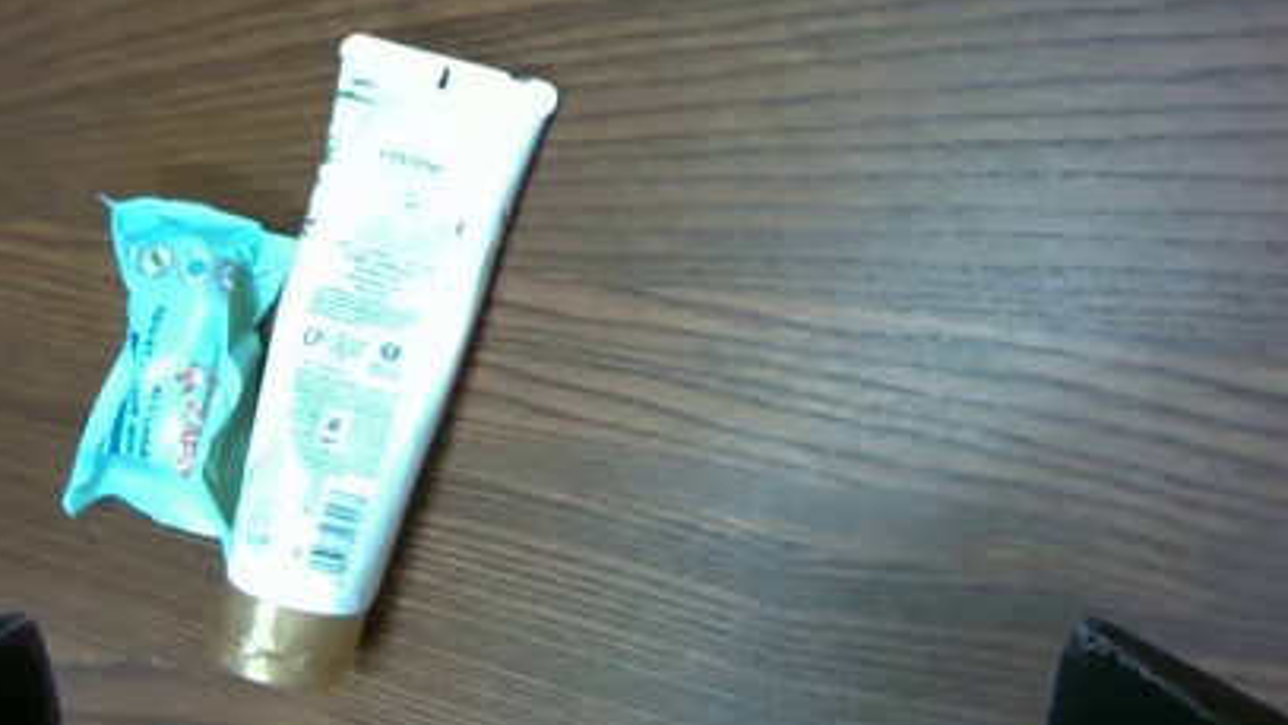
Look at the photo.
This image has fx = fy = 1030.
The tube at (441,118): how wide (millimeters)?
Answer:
Roughly 60 mm
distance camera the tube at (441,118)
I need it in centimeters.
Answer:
Roughly 34.8 cm
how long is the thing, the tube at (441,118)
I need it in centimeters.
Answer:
Roughly 21.2 cm
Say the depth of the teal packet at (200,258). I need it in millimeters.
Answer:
Roughly 370 mm
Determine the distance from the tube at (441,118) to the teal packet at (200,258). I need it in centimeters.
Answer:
Roughly 10.3 cm
